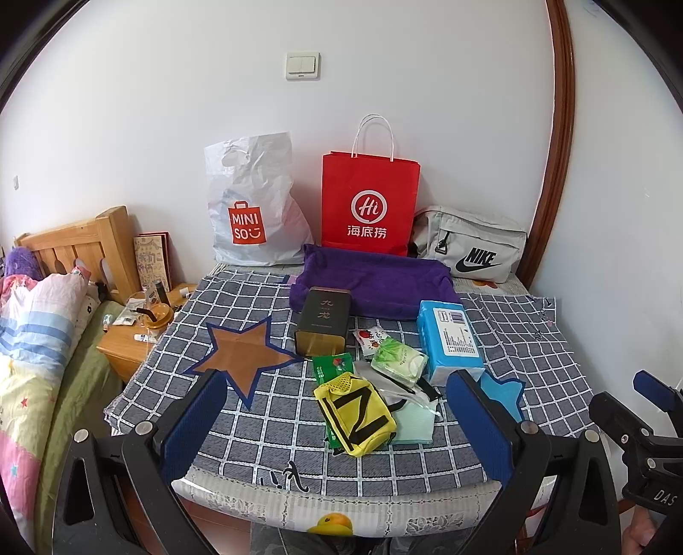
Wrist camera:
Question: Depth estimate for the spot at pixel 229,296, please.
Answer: 0.539 meters or so.

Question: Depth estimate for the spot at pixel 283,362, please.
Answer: 0.414 meters or so.

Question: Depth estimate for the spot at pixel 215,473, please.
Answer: 0.249 meters or so.

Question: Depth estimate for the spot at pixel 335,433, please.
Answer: 0.289 meters or so.

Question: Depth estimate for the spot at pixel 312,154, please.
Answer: 0.636 meters or so.

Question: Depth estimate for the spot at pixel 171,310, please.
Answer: 0.544 meters or so.

